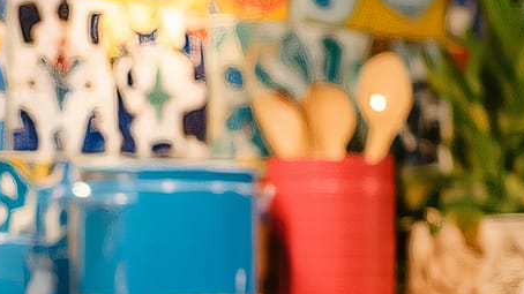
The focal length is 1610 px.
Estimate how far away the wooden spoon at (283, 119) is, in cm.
190.8
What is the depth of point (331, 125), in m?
1.903
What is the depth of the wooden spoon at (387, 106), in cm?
194.8
